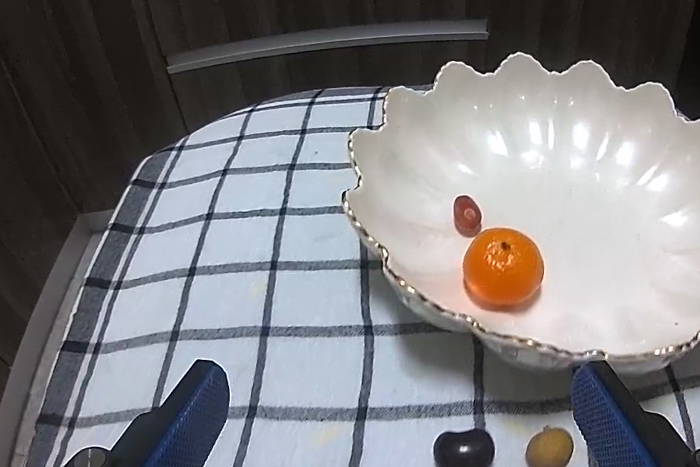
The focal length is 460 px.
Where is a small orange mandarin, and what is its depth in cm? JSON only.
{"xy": [503, 264], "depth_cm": 24.9}
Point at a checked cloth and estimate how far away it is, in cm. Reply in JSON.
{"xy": [231, 257], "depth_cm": 31.0}
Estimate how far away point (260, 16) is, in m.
0.701
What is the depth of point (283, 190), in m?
0.358
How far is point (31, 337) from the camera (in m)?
0.742
